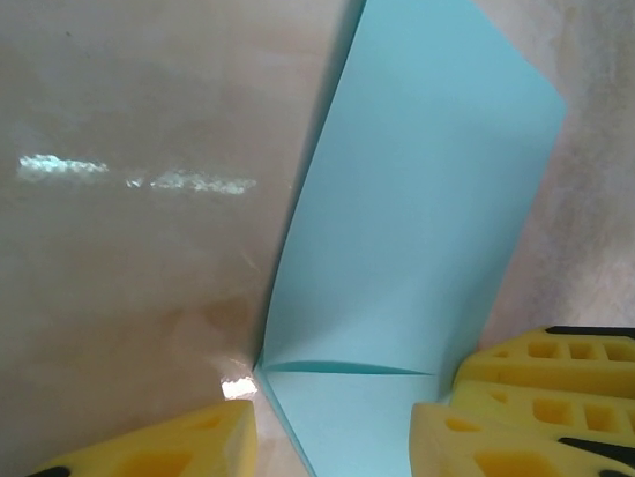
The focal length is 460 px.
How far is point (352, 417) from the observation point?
124 mm

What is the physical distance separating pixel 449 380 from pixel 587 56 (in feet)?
0.432

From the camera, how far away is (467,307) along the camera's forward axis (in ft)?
0.496

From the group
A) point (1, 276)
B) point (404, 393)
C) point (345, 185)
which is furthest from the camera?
point (404, 393)

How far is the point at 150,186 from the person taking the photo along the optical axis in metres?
0.075

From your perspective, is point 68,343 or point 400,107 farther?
point 400,107

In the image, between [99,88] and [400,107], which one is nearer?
[99,88]

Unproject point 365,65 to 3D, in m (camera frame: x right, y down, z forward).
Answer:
(0.010, -0.037, 0.100)

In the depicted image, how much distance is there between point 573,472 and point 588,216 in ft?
0.581

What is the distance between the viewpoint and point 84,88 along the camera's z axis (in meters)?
0.066

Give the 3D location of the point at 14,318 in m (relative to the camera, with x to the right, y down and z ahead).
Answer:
(-0.044, 0.012, 0.067)

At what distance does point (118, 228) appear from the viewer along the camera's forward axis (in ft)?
0.241

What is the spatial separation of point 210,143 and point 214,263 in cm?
2.2

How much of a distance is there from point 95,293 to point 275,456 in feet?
0.201

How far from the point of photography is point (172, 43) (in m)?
0.073

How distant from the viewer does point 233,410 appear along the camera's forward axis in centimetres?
8.3

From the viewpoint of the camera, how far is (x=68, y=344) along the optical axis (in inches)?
2.84

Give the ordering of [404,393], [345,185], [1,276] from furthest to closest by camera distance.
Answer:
[404,393] > [345,185] > [1,276]

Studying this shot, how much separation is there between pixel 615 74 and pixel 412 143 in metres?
0.136

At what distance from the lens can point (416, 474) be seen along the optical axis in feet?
0.284

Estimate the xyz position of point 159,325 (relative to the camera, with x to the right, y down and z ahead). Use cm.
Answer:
(-2.8, 1.6, 8.1)

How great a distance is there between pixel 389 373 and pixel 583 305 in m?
0.153

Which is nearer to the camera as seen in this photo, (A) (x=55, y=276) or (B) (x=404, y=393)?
(A) (x=55, y=276)
